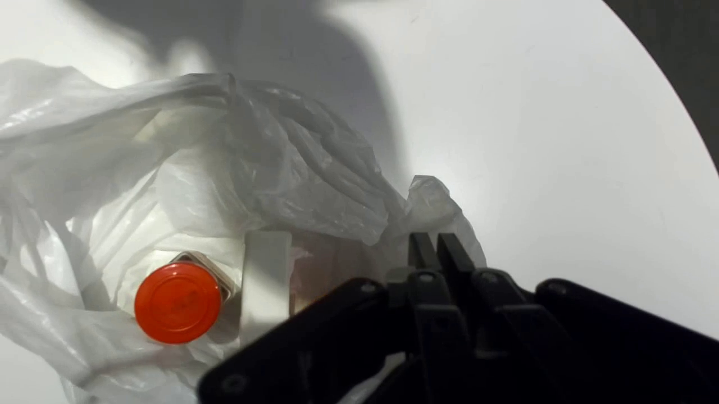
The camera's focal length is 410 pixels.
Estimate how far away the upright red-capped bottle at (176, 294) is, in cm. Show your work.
Real span ≈ 4.4 cm
Endpoints: (153, 271), (210, 329)
Span in the image = √((210 − 153)² + (329 − 271)²) = 81 px
Depth = focal length × real span / span in the image = 410 × 4.4 / 81 = 22.3 cm
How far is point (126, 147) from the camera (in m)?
0.298
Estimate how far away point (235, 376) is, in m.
0.087
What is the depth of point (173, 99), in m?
0.257
